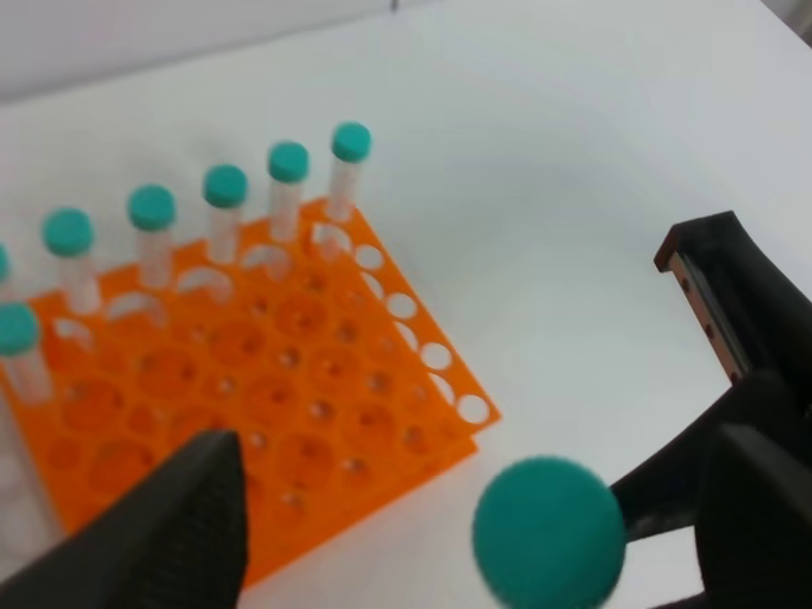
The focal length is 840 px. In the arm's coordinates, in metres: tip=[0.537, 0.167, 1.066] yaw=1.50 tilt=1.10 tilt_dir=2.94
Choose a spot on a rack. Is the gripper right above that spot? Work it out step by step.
Rack: pixel (280, 416)
Going straight down, the gripper lands: below the image
Error right in the image: about -0.023 m
Error up in the image: about 0.155 m
Image right, in the arm's axes = (cos(yaw), sin(yaw)) = (cos(1.50), sin(1.50)) = (0.071, 0.997)
Image up, in the arm's axes = (-sin(yaw), cos(yaw)) = (-0.997, 0.071)
Move = error right * image right + error up * image up = -0.023 * (0.071, 0.997) + 0.155 * (-0.997, 0.071) = (-0.156, -0.012) m
Goal = tip + move = (0.537, 0.167) + (-0.156, -0.012) = (0.381, 0.155) m
Distance to move = sqrt((-0.156)^2 + (-0.012)^2) = 0.156 m
Lined up (within 0.02 m)? 0.156 >= 0.02, so no
